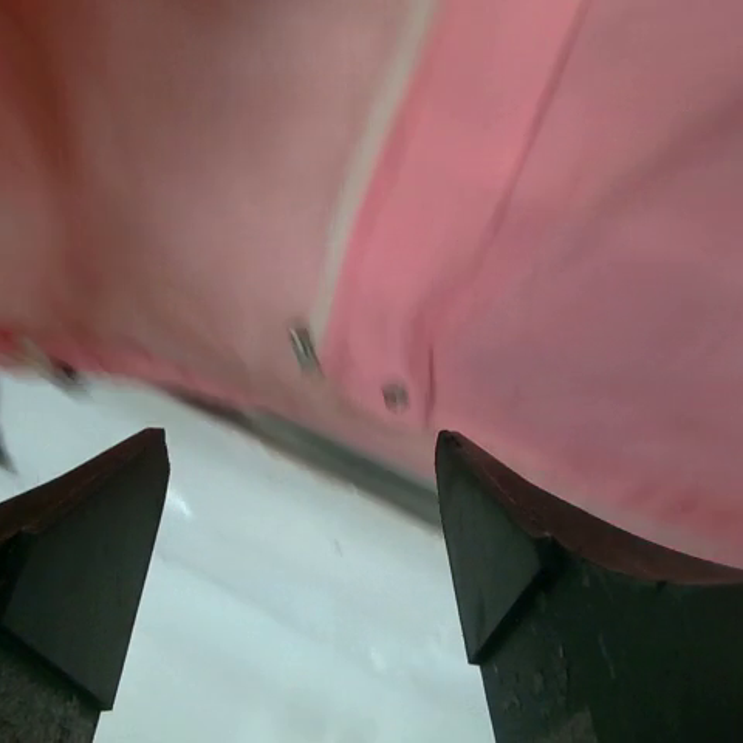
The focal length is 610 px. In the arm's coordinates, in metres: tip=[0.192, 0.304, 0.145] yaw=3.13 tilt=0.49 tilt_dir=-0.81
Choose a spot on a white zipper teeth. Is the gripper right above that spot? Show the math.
White zipper teeth: at (390, 96)
Spot straight below the gripper: (405, 290)
Gap right in the picture ≈ -0.008 m
Gap up in the picture ≈ 0.069 m
Picture right, in the arm's axes = (cos(yaw), sin(yaw)) = (cos(3.13), sin(3.13)) = (-1.000, 0.012)
Picture up, in the arm's axes = (-sin(yaw), cos(yaw)) = (-0.012, -1.000)
Move = gap right * picture right + gap up * picture up = -0.008 * (-1.000, 0.012) + 0.069 * (-0.012, -1.000) = (0.007, -0.069) m
Target = tip + move = (0.192, 0.304) + (0.007, -0.069) = (0.199, 0.235) m
Length of the move = sqrt(0.007^2 + (-0.069)^2) = 0.069 m
Lined up (within 0.02 m)? 0.069 >= 0.02, so no
